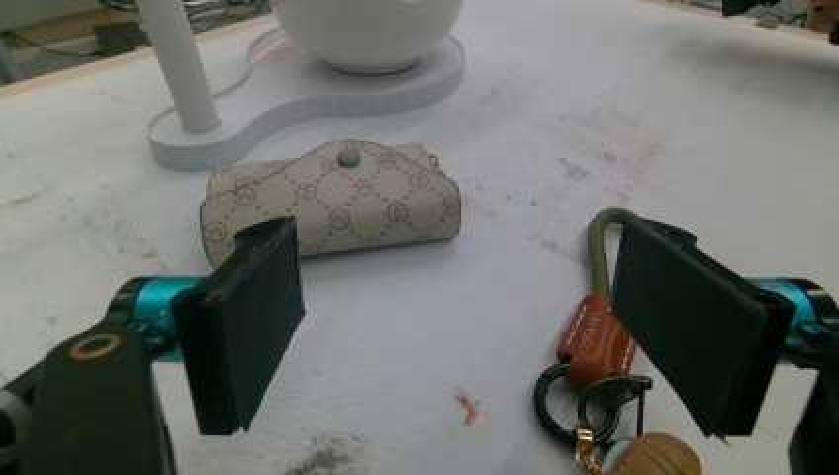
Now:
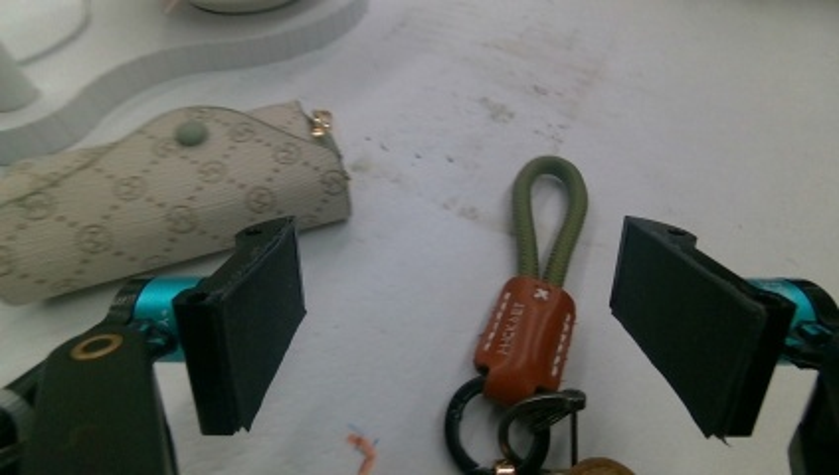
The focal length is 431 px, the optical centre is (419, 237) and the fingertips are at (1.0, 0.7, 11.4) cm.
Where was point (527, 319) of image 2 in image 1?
[602, 324]
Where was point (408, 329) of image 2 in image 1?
[502, 325]
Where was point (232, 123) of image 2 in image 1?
[378, 154]
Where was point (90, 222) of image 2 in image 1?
[277, 212]
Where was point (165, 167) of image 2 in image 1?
[330, 180]
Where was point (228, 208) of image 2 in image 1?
[372, 215]
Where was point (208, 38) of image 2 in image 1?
[341, 92]
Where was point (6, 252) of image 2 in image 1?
[221, 226]
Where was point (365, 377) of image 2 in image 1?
[468, 355]
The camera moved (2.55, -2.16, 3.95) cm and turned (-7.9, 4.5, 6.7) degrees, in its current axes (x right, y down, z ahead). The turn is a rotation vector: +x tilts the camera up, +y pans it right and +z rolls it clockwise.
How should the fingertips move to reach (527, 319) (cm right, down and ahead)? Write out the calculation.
Match in image 1: (602, 324)
Lens distortion: small
With the camera's turn undone = (602, 324) rotated by (7.9, -4.5, -6.7) degrees = (566, 243)
Disparity in y = 243 − 319 = -76 px
Pixels from centre = 243 − 237 = 6 px
Depth = (focal length × move down − pixels from centre × move ahead) ÷ disparity = (431 × (-2.16) − 6 × 3.95) ÷ (-76) = (-930.96 − 23.7) ÷ (-76) = -954.66 ÷ (-76) = 12.6 cm
Right of the camera = (x − centre x) × depth ÷ focal length = (527 − 419) × 12.6 ÷ 431 = 3.2 cm
Down from the camera = (y − centre y) × depth ÷ focal length = (319 − 237) × 12.6 ÷ 431 = 2.4 cm
From the fingertips = (right, down, depth) − fingertips = (3.2, 2.4, 12.6) − (1.0, 0.7, 11.4) = (2.2, 1.7, 1.2) cm
If I closed now, would that point be between the fingertips? no
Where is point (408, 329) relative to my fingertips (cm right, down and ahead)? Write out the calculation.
Match in image 1: (502, 325)
Lens distortion: small
With the camera's turn undone = (502, 325) rotated by (7.9, -4.5, -6.7) degrees = (472, 256)
Disparity in y = 256 − 329 = -73 px
Pixels from centre = 256 − 237 = 19 px
Depth = (focal length × move down − pixels from centre × move ahead) ÷ disparity = (431 × (-2.16) − 19 × 3.95) ÷ (-73) = (-930.96 − 75.05) ÷ (-73) = -1006.01 ÷ (-73) = 13.8 cm
Right of the camera = (x − centre x) × depth ÷ focal length = (408 − 419) × 13.8 ÷ 431 = -0.4 cm
Down from the camera = (y − centre y) × depth ÷ focal length = (329 − 237) × 13.8 ÷ 431 = 2.9 cm
From the fingertips = (right, down, depth) − fingertips = (-0.4, 2.9, 13.8) − (1.0, 0.7, 11.4) = (-1.4, 2.2, 2.4) cm
If I closed now, would that point be between the fingertips? no
